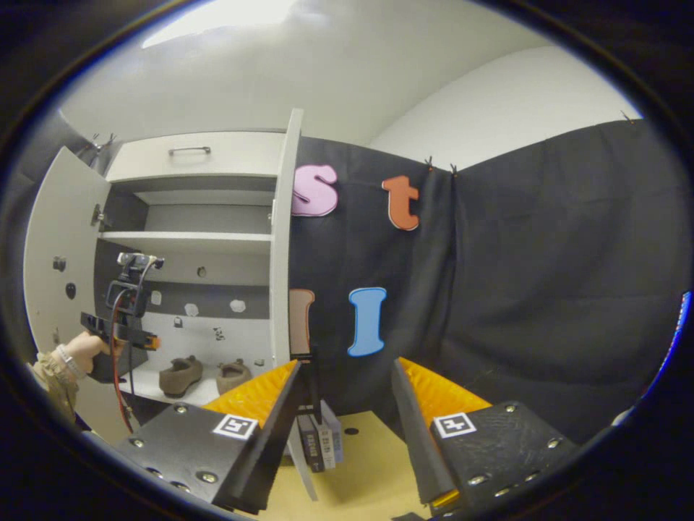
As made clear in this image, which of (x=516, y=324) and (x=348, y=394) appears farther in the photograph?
(x=348, y=394)

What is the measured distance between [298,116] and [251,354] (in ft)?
2.467

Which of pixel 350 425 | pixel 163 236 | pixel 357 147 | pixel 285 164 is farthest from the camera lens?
pixel 357 147

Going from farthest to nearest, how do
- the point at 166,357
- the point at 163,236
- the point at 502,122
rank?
1. the point at 502,122
2. the point at 166,357
3. the point at 163,236

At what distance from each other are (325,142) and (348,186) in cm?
28.9

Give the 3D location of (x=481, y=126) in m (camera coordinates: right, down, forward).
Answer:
(1.014, -1.158, 1.276)

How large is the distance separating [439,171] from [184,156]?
44.35 inches

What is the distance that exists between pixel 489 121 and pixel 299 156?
148.5cm

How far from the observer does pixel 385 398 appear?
813 mm

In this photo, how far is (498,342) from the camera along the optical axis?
716 millimetres

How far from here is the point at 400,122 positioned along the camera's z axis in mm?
2221

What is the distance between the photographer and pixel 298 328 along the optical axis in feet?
2.433

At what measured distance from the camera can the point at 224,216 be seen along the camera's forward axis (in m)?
0.706

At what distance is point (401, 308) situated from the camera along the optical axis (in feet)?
2.887

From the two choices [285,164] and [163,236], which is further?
[163,236]

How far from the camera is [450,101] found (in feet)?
5.139

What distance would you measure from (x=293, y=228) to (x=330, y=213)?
5.95 inches

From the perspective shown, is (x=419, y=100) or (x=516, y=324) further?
(x=419, y=100)

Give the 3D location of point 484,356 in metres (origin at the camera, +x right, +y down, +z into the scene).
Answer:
(0.555, 0.434, 0.745)

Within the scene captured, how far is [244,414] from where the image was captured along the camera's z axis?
75mm

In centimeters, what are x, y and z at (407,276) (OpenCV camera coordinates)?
(24.3, 7.1, 91.1)

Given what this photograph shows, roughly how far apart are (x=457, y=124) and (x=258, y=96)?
1.949 metres

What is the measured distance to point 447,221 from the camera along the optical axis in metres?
1.004
